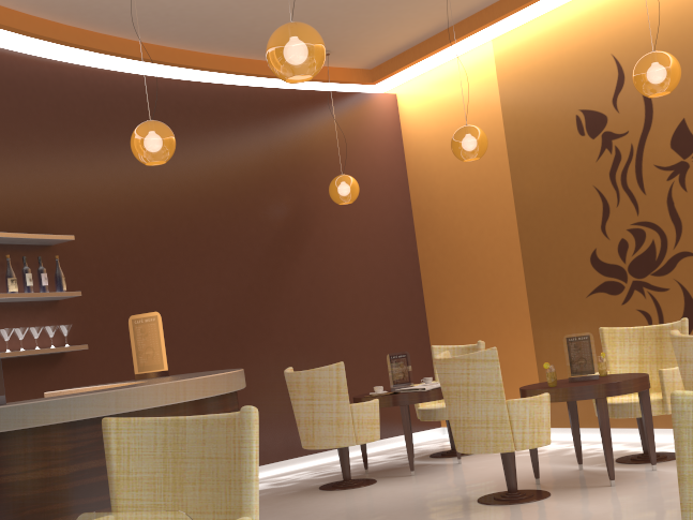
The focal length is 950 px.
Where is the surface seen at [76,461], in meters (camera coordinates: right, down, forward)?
(-1.11, 0.83, 3.80)

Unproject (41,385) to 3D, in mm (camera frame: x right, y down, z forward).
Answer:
(-2358, 965, 7166)

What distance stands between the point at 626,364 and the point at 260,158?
401cm

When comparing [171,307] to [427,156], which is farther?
[427,156]

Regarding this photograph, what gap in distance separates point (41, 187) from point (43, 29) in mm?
1228

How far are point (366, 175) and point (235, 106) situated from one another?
1704 millimetres

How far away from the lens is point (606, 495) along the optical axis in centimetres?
600

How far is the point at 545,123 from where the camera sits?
29.4ft

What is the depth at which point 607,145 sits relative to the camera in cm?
840

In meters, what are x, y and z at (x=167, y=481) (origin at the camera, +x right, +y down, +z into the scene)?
(-0.64, 0.79, 3.32)

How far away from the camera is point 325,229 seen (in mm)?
9837

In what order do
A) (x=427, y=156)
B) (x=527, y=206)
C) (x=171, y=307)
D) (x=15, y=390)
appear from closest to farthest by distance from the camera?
1. (x=15, y=390)
2. (x=171, y=307)
3. (x=527, y=206)
4. (x=427, y=156)

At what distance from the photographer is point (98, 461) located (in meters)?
3.86

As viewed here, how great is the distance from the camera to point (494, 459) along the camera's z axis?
816 centimetres

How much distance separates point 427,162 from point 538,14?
203 centimetres

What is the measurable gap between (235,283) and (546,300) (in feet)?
9.65

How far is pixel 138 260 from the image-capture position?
8.25m

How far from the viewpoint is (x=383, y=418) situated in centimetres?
993

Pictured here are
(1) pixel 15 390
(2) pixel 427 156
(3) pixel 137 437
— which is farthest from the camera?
(2) pixel 427 156

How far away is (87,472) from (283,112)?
20.9 feet

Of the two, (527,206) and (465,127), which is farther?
(527,206)

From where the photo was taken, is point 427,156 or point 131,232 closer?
point 131,232

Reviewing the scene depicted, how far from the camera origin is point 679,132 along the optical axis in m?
7.83
